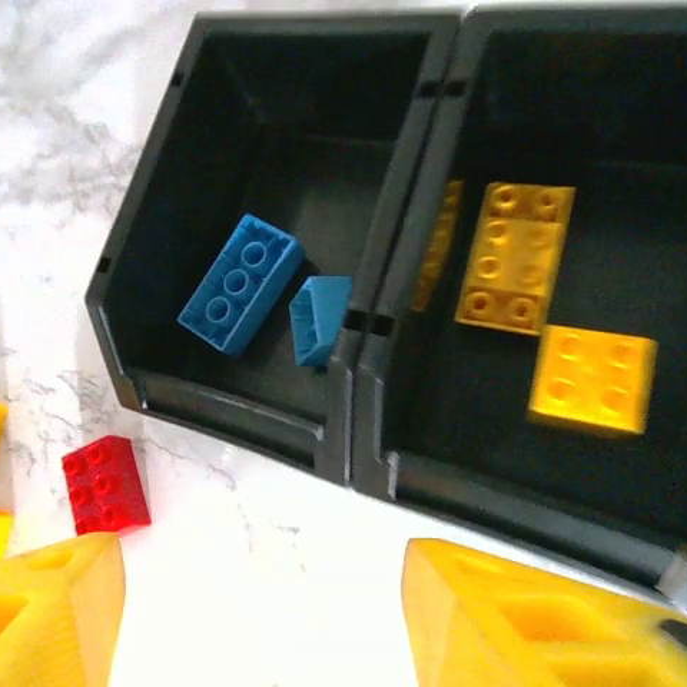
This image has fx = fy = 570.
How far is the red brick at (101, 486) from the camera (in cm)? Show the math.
True size ~ 3.7 cm
Opposite edges: (67, 494), (140, 478)
Size in the image = sqrt((140 - 67)**2 + (494 - 478)**2) = 75 px
Depth = focal length * true size / size in the image = 570 * 3.7 / 75 = 28.1 cm
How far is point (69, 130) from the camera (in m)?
0.390
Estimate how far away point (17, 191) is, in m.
0.394
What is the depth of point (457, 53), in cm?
20.0
